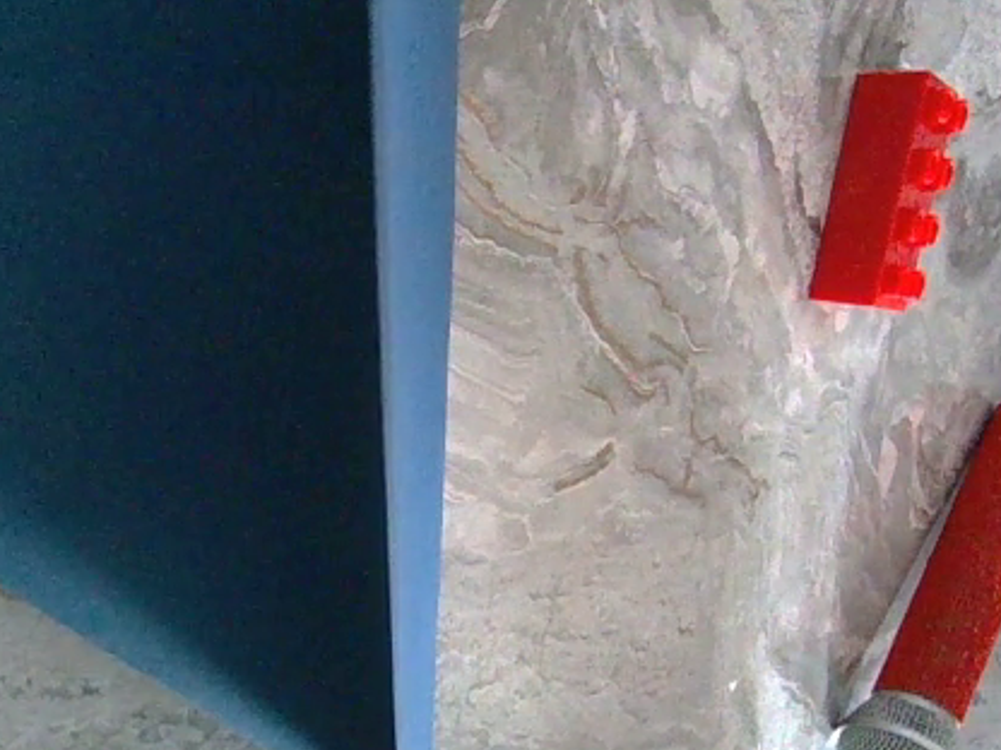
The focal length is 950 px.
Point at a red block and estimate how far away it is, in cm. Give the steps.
Pixel: (905, 114)
Edges: (866, 307), (917, 72)
Span in pixels = sqrt((917 - 866)^2 + (307 - 72)^2) = 240 px
Real span ≈ 6.4 cm
Distance = focal length * real span / span in pixels = 950 * 6.4 / 240 = 25.3 cm
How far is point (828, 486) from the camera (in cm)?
34.1
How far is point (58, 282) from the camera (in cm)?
10.3
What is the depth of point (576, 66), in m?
0.174
